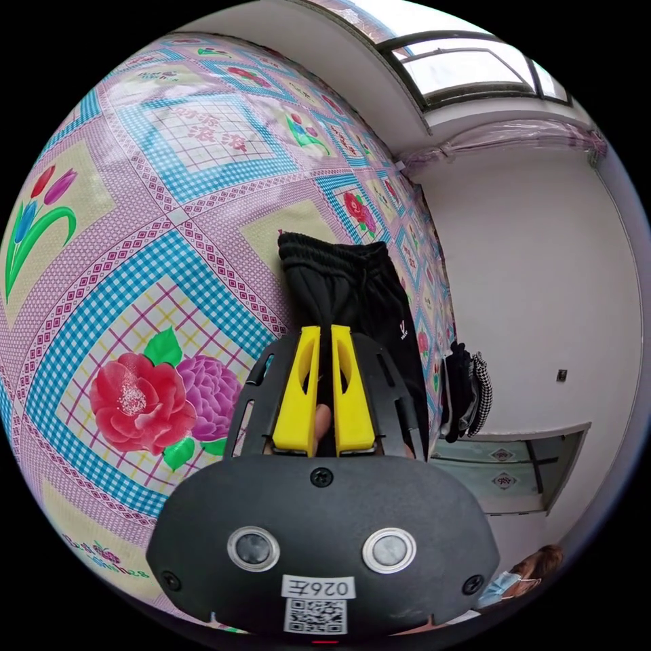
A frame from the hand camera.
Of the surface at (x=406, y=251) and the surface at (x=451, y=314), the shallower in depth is the surface at (x=406, y=251).
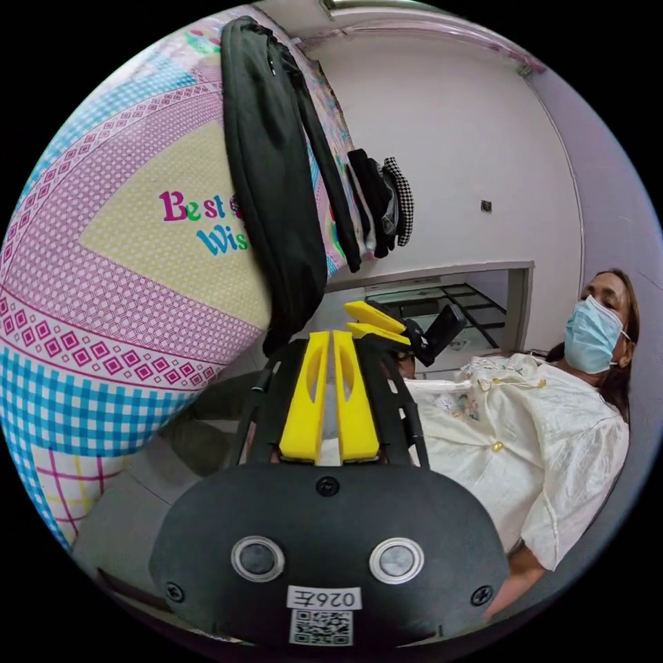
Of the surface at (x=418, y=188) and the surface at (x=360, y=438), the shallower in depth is the surface at (x=360, y=438).
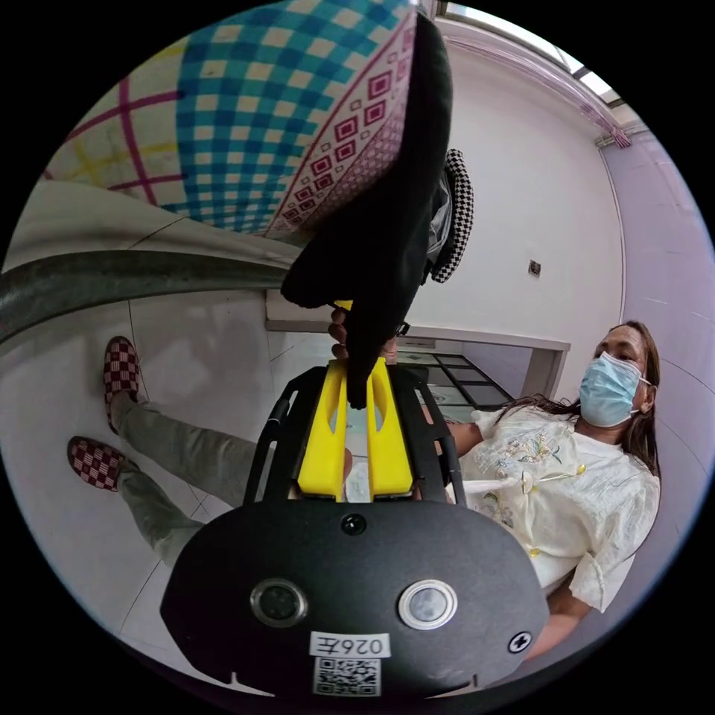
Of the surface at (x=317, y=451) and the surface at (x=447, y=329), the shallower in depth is the surface at (x=317, y=451).
